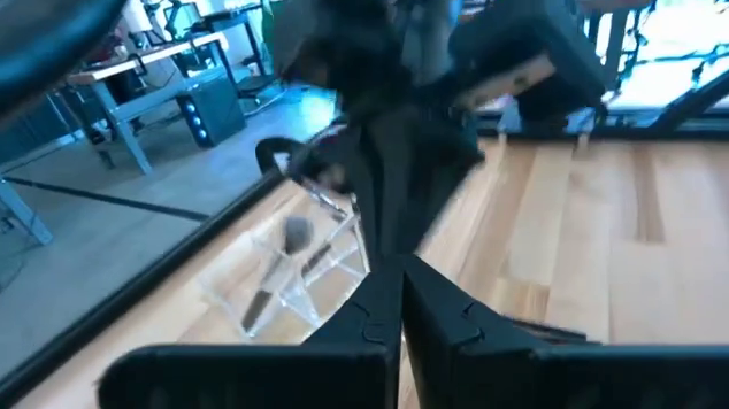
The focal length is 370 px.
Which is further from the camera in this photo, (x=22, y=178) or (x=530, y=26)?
(x=22, y=178)

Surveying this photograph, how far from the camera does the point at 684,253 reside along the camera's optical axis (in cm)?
31.6

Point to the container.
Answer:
(299, 272)

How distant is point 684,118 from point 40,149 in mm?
5365

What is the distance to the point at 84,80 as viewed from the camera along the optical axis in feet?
9.18

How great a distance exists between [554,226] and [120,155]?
4264mm

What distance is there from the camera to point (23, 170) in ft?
13.21

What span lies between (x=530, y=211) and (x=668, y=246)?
0.12 metres

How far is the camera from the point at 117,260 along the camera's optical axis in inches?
83.37

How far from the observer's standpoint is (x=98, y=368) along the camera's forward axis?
13.65 inches

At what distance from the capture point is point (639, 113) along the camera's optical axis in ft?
1.62

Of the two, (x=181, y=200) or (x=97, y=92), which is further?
(x=97, y=92)

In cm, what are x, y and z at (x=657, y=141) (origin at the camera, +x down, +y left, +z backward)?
(-8.1, -37.7, -47.2)

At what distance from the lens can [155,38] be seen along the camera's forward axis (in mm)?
3395

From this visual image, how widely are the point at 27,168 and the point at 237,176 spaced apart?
10.059 feet

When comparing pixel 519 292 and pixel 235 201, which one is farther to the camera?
pixel 235 201

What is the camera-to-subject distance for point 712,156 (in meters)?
0.42

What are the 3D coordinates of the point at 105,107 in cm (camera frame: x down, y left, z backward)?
(-76.3, 203.6, -292.1)
